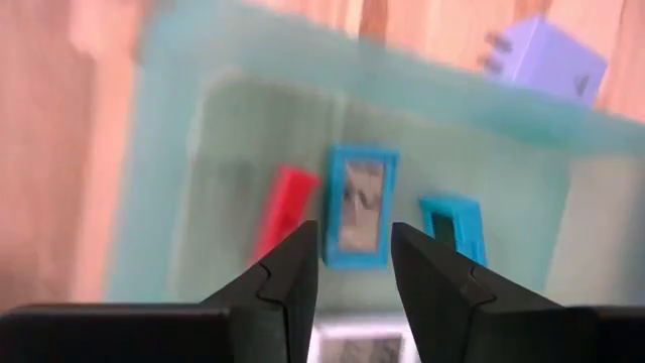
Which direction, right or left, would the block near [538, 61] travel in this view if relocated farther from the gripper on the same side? right
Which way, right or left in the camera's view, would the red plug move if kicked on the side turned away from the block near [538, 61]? right
